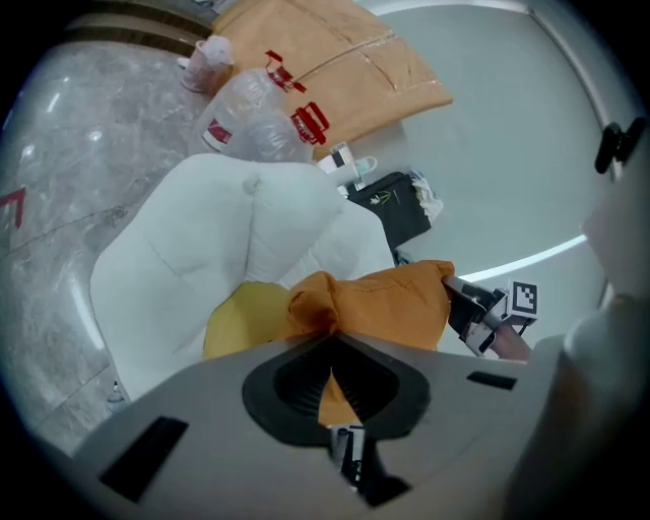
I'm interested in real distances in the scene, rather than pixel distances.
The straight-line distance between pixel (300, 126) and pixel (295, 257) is 14.2 in.
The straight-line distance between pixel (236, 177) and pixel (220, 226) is 3.6 in.
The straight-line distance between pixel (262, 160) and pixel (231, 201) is 7.8 in.
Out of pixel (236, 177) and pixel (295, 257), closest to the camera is pixel (236, 177).
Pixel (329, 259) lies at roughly 18.0 in from the camera.
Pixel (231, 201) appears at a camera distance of 9.1 in.
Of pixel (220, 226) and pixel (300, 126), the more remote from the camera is pixel (300, 126).
